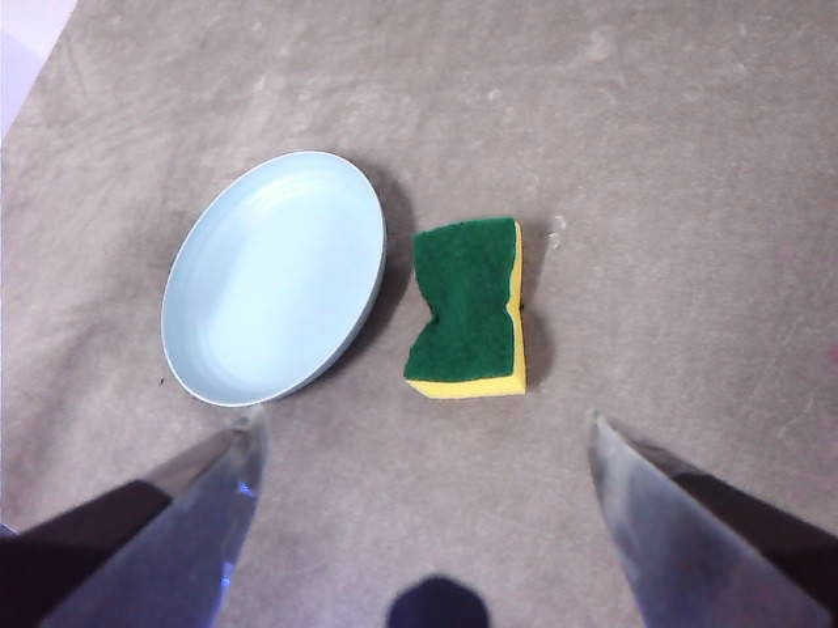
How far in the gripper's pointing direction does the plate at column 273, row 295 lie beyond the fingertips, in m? Roughly 0.307 meters ahead of the tips.
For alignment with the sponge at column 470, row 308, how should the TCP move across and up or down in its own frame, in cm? It's 2.4 centimeters right and 4.6 centimeters down.
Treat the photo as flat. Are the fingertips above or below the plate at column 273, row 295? The fingertips appear below the plate at column 273, row 295 in the photo.
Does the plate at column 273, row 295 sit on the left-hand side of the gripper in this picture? Yes
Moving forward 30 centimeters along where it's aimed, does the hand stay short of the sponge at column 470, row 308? No
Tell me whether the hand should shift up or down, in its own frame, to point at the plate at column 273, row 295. Move the gripper down.
